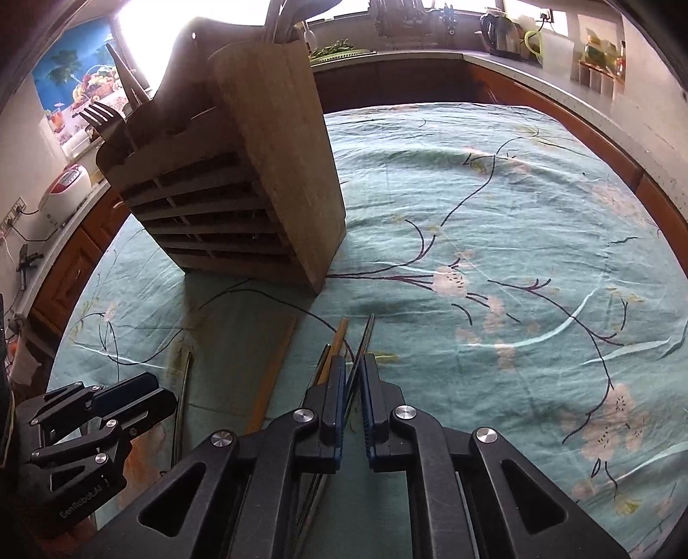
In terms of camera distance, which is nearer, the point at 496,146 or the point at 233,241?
the point at 233,241

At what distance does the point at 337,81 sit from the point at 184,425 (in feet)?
3.896

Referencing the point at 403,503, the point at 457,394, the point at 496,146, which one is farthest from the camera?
the point at 496,146

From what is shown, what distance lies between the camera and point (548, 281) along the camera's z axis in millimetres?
126

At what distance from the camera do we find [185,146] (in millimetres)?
83

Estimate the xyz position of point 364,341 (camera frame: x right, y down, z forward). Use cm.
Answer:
(0.8, 2.4, 13.4)

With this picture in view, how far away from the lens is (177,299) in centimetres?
17.9

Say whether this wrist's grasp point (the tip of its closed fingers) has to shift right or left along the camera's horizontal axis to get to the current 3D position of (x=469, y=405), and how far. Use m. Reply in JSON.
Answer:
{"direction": "right", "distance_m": 0.053}

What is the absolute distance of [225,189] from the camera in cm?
10.3

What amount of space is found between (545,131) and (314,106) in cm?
34.4

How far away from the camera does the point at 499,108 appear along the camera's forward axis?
29.6cm

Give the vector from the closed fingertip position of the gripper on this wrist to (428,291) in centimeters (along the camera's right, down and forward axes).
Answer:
(4.3, -3.8, 1.3)

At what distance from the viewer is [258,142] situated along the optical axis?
0.085 meters

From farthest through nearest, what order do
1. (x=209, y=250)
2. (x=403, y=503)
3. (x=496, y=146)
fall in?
(x=496, y=146)
(x=209, y=250)
(x=403, y=503)

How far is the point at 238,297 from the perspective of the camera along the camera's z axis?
6.65 inches

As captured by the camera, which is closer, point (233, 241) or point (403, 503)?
point (403, 503)

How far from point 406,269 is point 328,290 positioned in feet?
0.158

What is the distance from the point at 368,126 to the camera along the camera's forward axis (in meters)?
0.292

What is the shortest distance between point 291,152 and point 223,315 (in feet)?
0.370

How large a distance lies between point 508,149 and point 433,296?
215 millimetres

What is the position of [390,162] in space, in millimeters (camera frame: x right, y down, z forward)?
(39, -125, 227)

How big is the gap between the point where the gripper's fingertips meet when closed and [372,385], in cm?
3.5

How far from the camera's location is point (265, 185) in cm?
9.6

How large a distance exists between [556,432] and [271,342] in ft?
0.517

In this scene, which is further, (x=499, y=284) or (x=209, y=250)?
(x=209, y=250)

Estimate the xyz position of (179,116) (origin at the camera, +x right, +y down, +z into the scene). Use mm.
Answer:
(-68, -71, 72)

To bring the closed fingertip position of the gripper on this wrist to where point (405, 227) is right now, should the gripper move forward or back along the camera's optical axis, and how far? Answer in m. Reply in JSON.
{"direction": "forward", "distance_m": 0.045}
